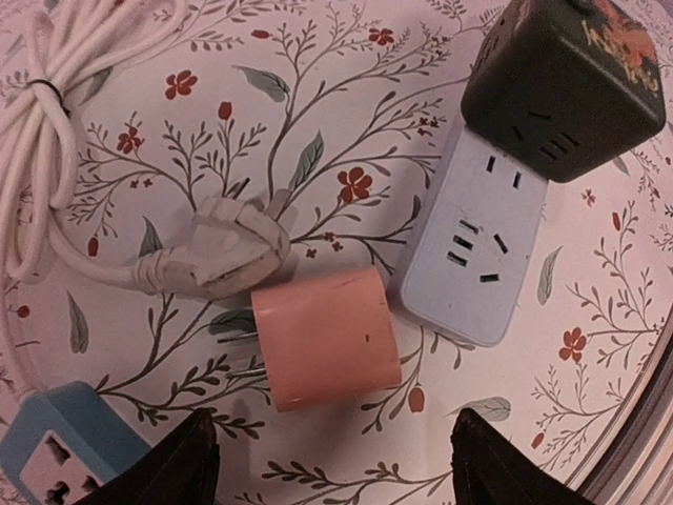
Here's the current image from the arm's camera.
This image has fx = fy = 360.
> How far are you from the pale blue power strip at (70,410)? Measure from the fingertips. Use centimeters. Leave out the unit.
9.4
